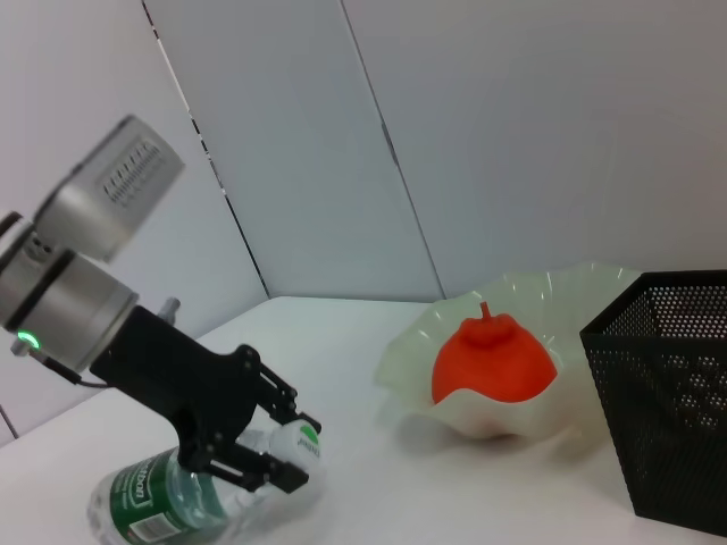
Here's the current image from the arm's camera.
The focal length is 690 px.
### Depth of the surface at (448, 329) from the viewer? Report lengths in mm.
588

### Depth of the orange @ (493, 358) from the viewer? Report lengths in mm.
478

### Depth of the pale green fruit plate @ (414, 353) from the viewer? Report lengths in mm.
563

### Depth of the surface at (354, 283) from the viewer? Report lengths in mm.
916

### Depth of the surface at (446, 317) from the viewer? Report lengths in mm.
595

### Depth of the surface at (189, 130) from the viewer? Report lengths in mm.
1027

